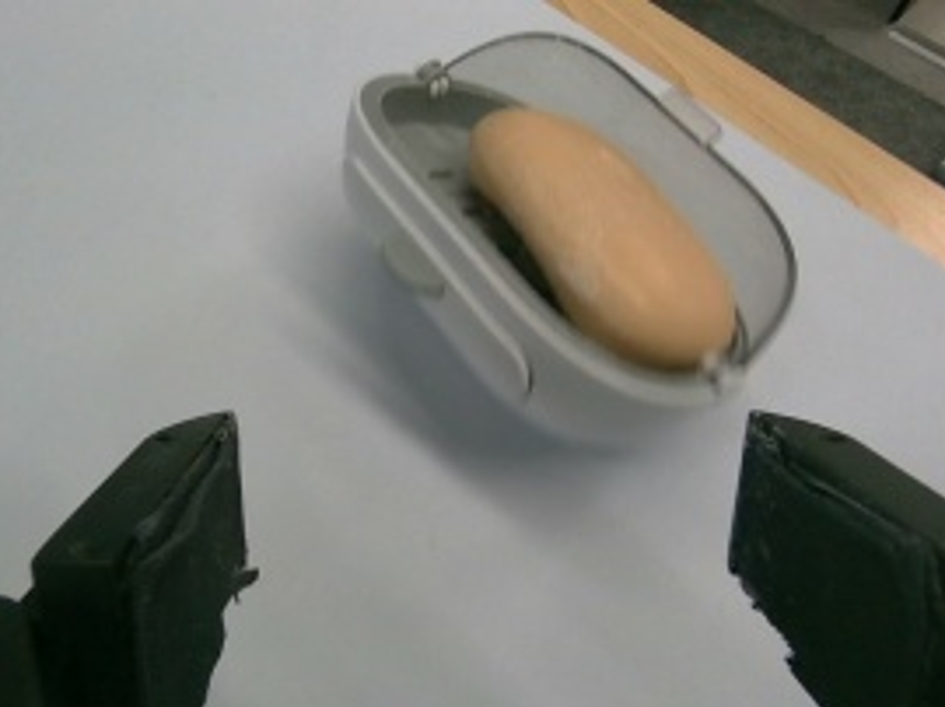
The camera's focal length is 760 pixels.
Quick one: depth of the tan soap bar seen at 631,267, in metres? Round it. 0.18 metres
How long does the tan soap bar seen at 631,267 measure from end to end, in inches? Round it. 3 inches
